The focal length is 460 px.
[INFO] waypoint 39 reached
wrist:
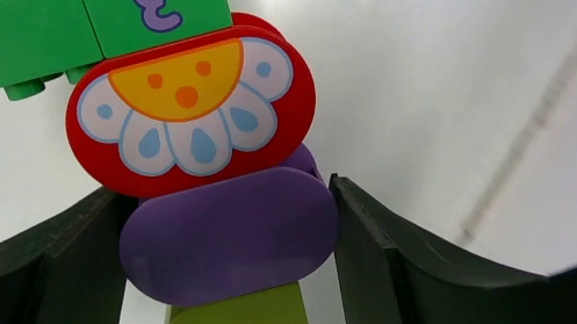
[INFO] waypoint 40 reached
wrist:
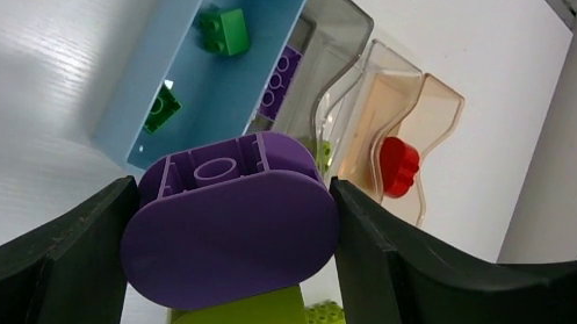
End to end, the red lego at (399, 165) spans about 7 centimetres.
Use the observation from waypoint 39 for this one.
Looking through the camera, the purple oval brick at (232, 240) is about 12 centimetres away.
